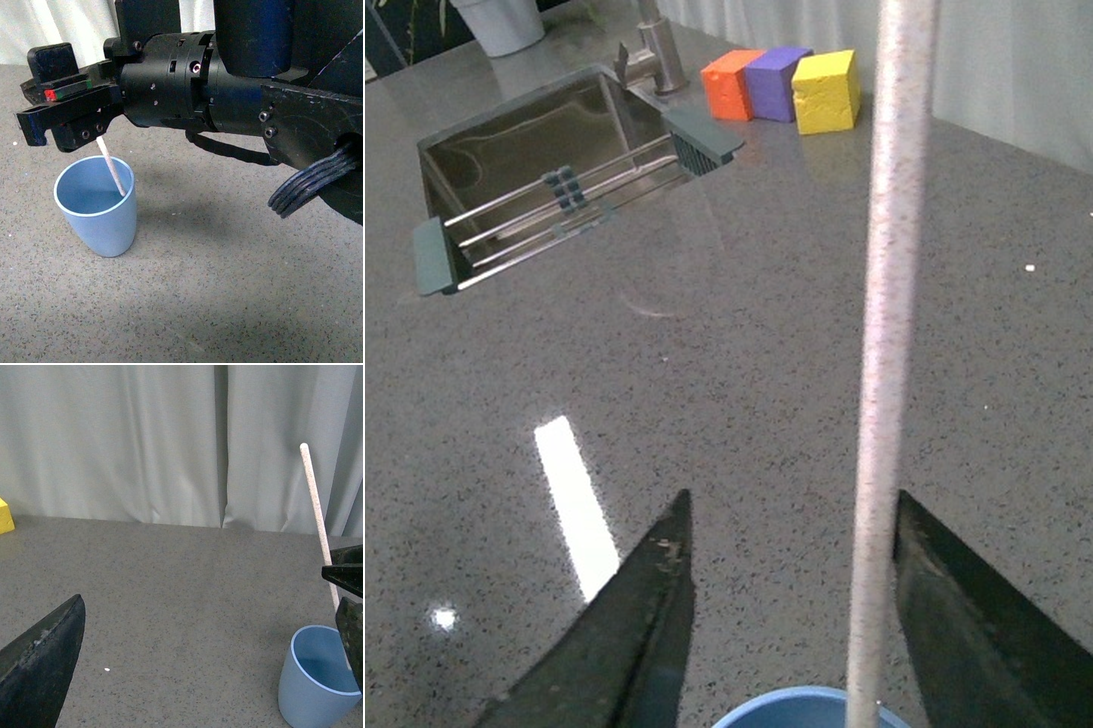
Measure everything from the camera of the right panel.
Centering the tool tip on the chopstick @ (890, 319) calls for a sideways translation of 1.3 centimetres to the right.
